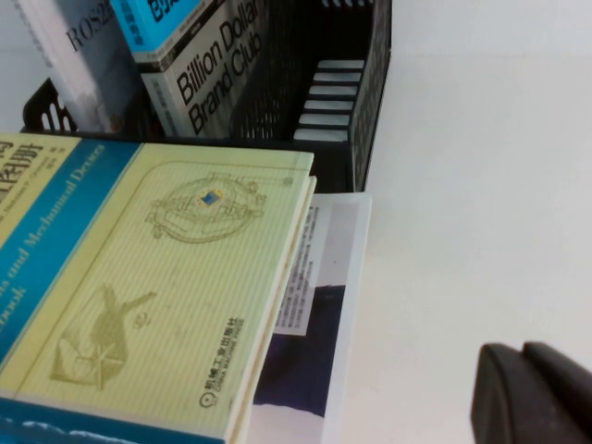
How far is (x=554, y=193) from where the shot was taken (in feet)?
1.493

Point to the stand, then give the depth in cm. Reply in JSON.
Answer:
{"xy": [370, 83], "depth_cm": 45.7}

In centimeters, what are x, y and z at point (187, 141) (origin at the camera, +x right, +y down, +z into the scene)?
(-6.9, -6.0, 36.3)

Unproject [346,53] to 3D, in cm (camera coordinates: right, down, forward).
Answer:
(5.7, -19.7, 61.3)

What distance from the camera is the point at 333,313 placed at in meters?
0.343

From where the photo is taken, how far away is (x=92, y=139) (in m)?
0.372

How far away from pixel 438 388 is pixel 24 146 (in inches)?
12.30

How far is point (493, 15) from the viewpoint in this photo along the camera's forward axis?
56.6 cm

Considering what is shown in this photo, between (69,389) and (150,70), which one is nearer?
(69,389)

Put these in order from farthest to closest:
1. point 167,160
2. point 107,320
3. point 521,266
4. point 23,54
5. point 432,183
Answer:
point 23,54
point 432,183
point 521,266
point 167,160
point 107,320

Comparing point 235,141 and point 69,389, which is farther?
point 235,141

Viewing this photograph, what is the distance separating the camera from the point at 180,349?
259 mm

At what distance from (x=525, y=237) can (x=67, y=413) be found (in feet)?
1.111

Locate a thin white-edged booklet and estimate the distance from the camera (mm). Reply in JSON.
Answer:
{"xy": [325, 306], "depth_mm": 347}

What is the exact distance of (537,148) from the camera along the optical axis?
1.616 ft

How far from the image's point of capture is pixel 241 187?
0.327 meters

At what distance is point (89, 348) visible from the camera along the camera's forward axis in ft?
0.868

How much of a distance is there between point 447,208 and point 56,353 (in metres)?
0.314

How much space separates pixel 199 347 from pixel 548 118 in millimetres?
408
